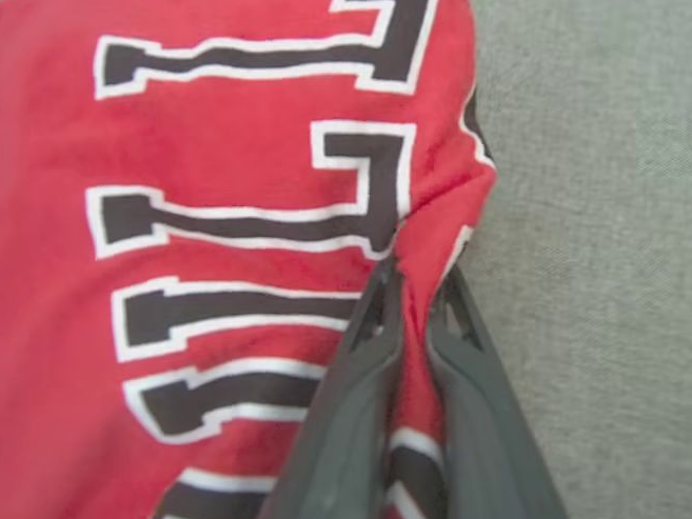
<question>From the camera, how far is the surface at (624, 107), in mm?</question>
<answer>156 mm</answer>
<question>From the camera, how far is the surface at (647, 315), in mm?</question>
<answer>129 mm</answer>
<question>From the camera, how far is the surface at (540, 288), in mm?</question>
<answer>137 mm</answer>
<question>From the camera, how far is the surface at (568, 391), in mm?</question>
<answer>126 mm</answer>
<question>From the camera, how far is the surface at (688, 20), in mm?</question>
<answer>170 mm</answer>
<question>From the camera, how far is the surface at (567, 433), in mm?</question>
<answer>122 mm</answer>
